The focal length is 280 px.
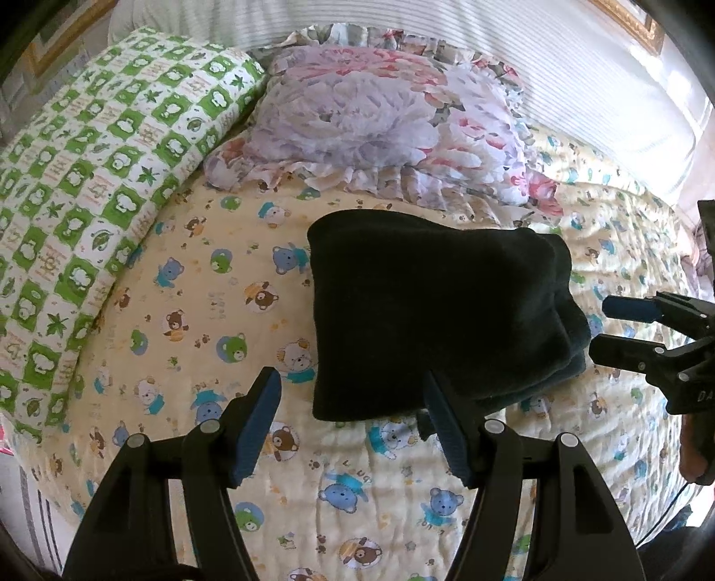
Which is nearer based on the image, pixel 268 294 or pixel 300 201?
pixel 268 294

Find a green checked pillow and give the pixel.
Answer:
(90, 148)

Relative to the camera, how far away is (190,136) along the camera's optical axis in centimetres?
25.0

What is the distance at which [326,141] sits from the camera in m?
0.276

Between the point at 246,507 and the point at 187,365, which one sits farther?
the point at 187,365

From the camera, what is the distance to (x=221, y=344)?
20.6cm

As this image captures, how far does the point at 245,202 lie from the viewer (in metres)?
0.268

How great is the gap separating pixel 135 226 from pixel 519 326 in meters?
0.363

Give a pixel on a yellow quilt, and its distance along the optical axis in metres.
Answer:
(188, 286), 0.226 metres

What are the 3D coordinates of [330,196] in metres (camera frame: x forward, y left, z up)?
(0.272, 0.023, 0.108)

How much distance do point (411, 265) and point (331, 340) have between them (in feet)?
0.213

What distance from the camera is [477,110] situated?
0.849 ft

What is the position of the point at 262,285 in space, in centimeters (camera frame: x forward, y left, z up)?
(23.1, 7.8, 1.3)

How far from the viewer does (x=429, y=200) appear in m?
0.276

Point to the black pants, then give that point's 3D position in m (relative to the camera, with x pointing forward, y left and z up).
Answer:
(429,322), at (0.152, -0.044, -0.012)

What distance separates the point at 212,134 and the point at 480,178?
0.344m

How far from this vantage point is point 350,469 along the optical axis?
0.169 metres

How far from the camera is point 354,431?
0.182 m

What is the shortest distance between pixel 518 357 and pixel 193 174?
408 mm

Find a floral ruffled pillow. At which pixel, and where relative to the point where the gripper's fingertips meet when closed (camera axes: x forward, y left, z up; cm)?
(389, 121), offset (12.9, -4.3, 23.5)
